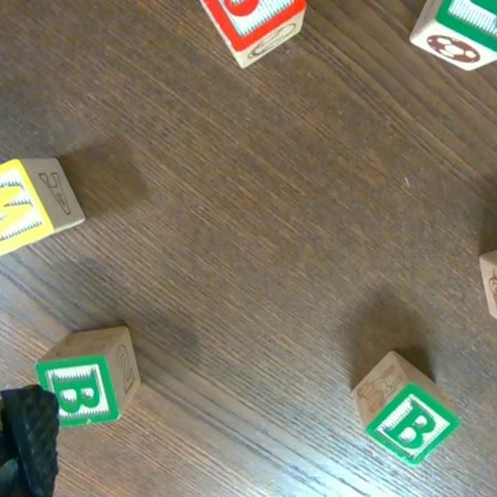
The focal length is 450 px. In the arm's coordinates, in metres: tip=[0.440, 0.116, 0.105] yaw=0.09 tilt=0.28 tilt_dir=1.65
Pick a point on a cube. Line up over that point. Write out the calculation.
Cube: at (18, 202)
Where the gripper would land: (274, 280)
Error right in the picture: about -0.097 m
Error up in the picture: about 0.037 m
Picture right, in the arm's axes = (cos(yaw), sin(yaw)) = (cos(0.09), sin(0.09)) = (0.996, 0.090)
Picture up, in the arm's axes = (-sin(yaw), cos(yaw)) = (-0.090, 0.996)
Move = error right * picture right + error up * picture up = -0.097 * (0.996, 0.090) + 0.037 * (-0.090, 0.996) = (-0.100, 0.028) m
Target = tip + move = (0.440, 0.116) + (-0.100, 0.028) = (0.340, 0.144) m
Distance to move = sqrt((-0.100)^2 + 0.028^2) = 0.104 m
Already lined up (within 0.02 m)? 0.104 >= 0.02, so no
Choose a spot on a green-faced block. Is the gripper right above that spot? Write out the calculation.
Green-faced block: at (410, 423)
Where the gripper would land: (274, 280)
Error right in the picture: about 0.058 m
Error up in the picture: about -0.052 m
Picture right, in the arm's axes = (cos(yaw), sin(yaw)) = (cos(0.09), sin(0.09)) = (0.996, 0.090)
Picture up, in the arm's axes = (-sin(yaw), cos(yaw)) = (-0.090, 0.996)
Move = error right * picture right + error up * picture up = 0.058 * (0.996, 0.090) + (-0.052) * (-0.090, 0.996) = (0.062, -0.047) m
Target = tip + move = (0.440, 0.116) + (0.062, -0.047) = (0.502, 0.069) m
Distance to move = sqrt(0.062^2 + (-0.047)^2) = 0.078 m
Lined up (within 0.02 m)? 0.078 >= 0.02, so no
